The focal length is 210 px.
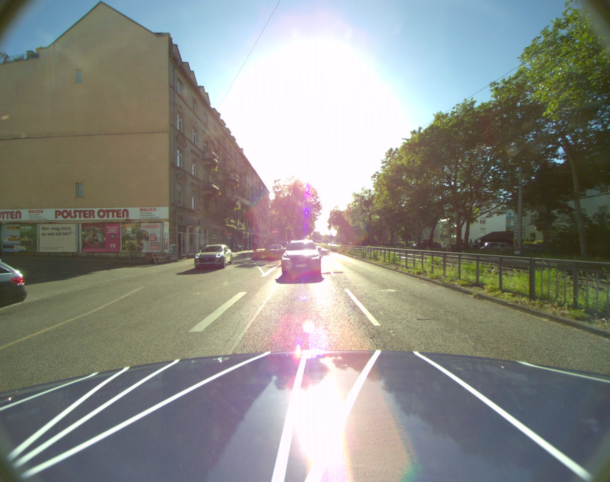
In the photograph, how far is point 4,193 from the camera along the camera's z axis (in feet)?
64.9

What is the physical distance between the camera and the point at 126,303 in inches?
257

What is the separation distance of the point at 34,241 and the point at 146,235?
11020mm

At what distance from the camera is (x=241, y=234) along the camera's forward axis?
127 feet

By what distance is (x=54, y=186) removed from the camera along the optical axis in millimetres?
19182

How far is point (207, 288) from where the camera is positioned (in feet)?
27.4

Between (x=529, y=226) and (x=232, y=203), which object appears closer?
(x=232, y=203)

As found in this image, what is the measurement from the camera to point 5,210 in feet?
64.9

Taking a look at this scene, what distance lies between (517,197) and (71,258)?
46378 millimetres

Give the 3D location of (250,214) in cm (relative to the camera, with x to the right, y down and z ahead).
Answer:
(-1163, -592, 4473)

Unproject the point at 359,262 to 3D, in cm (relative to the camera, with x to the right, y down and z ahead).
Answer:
(400, 143, 1592)

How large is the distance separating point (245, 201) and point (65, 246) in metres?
26.2

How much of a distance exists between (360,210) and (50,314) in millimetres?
68160

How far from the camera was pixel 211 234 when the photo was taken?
26.5 m

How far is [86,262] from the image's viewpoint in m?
16.5

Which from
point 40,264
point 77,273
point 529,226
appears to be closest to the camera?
point 77,273

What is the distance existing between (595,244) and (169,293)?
29671 millimetres

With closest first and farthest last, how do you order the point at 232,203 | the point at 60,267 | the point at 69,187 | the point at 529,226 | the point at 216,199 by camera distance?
the point at 60,267, the point at 69,187, the point at 216,199, the point at 232,203, the point at 529,226

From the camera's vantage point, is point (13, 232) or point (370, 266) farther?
point (13, 232)

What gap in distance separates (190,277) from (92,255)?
1491 centimetres

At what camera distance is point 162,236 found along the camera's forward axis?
1817 cm

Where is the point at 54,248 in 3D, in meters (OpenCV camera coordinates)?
(-22.53, 0.44, 19.13)

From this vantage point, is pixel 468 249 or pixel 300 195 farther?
pixel 300 195
